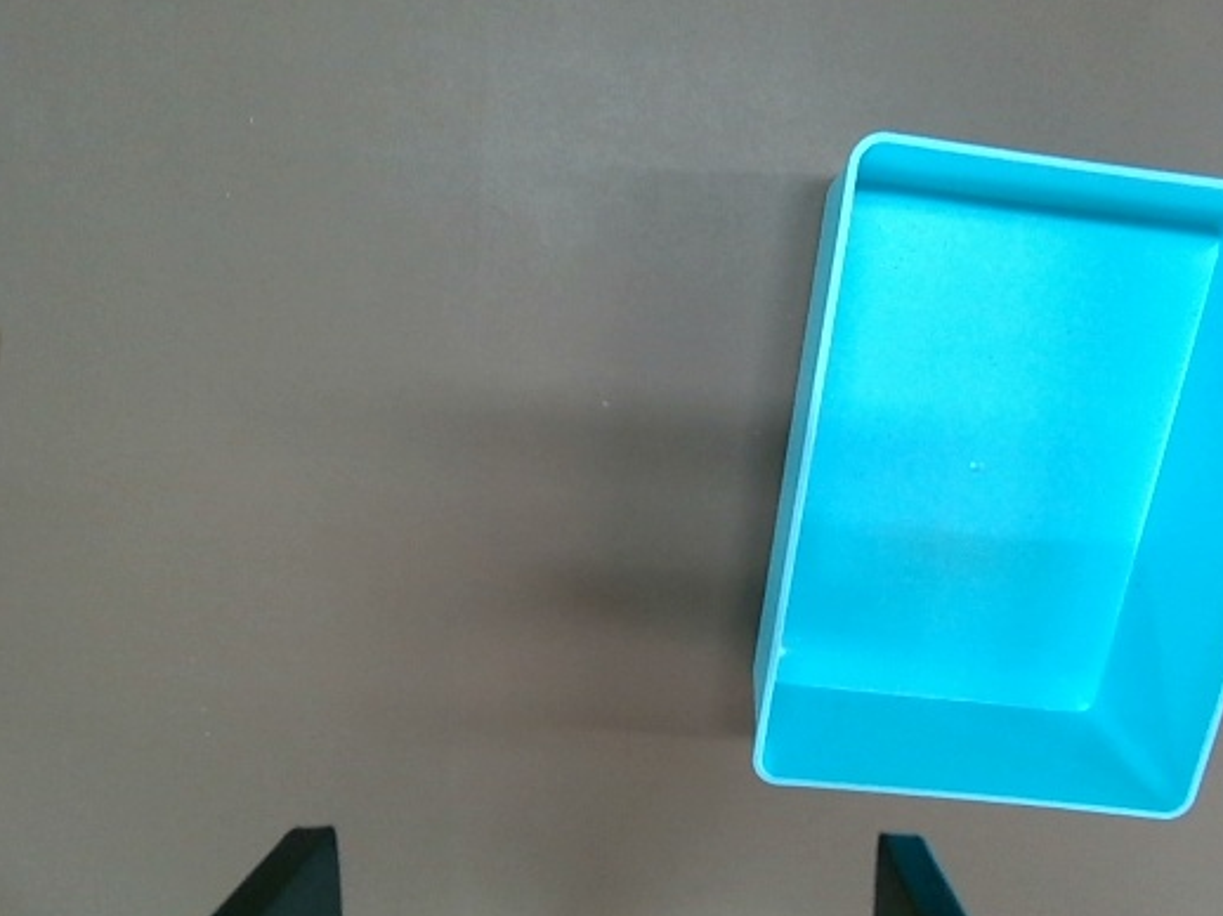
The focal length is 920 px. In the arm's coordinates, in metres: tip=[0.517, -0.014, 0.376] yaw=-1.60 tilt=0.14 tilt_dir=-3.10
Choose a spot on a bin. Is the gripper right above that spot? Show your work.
Bin: pixel (952, 735)
Where the gripper would land: (644, 460)
Error right in the image: about 0.180 m
Error up in the image: about -0.160 m
Image right, in the arm's axes = (cos(yaw), sin(yaw)) = (cos(-1.60), sin(-1.60)) = (-0.029, -1.000)
Image up, in the arm's axes = (-sin(yaw), cos(yaw)) = (1.000, -0.029)
Move = error right * image right + error up * image up = 0.180 * (-0.029, -1.000) + (-0.160) * (1.000, -0.029) = (-0.165, -0.175) m
Target = tip + move = (0.517, -0.014) + (-0.165, -0.175) = (0.352, -0.189) m
Length of the move = sqrt((-0.165)^2 + (-0.175)^2) = 0.241 m
Lined up (within 0.02 m)? 0.241 >= 0.02, so no
